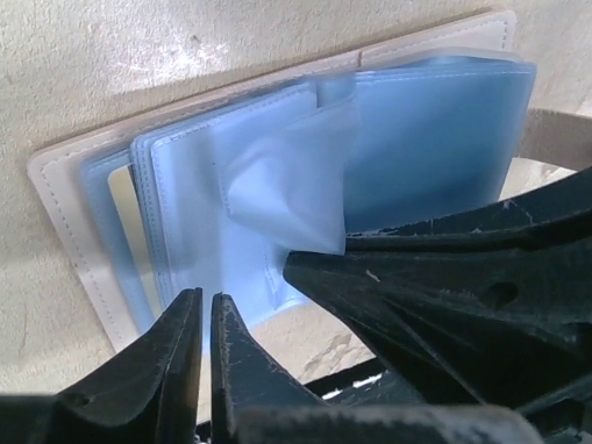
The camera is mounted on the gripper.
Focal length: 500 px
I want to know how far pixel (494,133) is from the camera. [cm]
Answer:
Around 18.2 cm.
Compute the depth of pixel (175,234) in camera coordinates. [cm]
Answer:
It's roughly 15.2 cm from the lens.
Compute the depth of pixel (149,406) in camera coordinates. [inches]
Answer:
Estimated at 2.6 in.
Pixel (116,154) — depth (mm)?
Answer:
It's 138 mm away.
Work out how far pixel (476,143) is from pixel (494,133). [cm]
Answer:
Just about 0.7 cm.
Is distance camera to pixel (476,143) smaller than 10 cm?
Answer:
no
